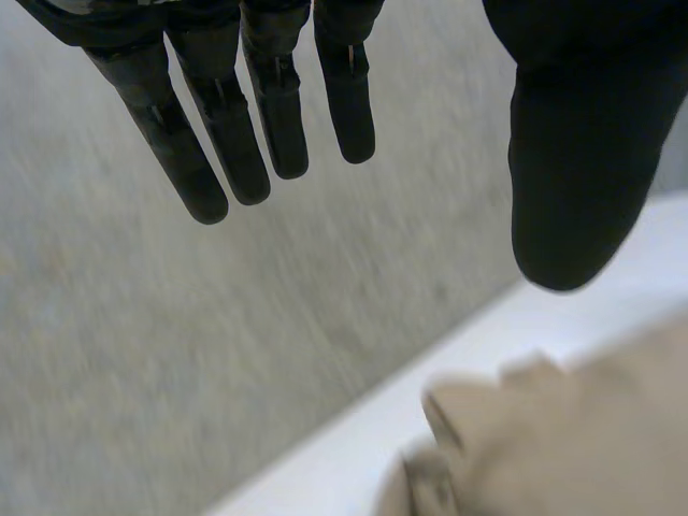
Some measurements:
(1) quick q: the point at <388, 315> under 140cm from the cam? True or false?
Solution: true
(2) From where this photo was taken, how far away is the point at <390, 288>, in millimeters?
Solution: I'd say 689mm.
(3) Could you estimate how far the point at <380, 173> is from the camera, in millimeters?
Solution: Roughly 697mm from the viewpoint.
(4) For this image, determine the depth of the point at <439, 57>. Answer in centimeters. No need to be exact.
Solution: 74cm, roughly.
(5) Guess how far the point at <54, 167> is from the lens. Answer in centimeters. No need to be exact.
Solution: That's 57cm.
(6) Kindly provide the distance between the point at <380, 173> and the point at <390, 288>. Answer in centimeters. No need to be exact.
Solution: Approximately 19cm.
